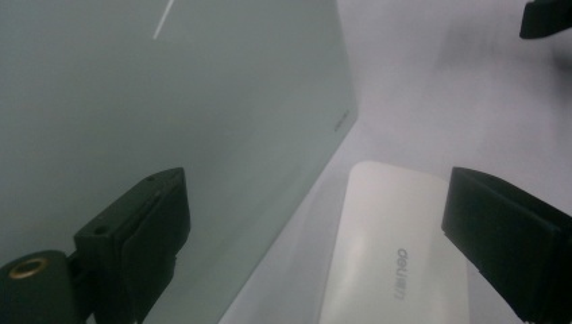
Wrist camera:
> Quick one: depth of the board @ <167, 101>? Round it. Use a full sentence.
The depth at the board @ <167, 101> is 10cm.
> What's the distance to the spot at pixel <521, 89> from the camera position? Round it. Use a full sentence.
Along the camera's viewing axis, the spot at pixel <521, 89> is 25cm out.
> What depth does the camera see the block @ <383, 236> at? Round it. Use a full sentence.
From where the picture was taken, the block @ <383, 236> is about 15cm away.
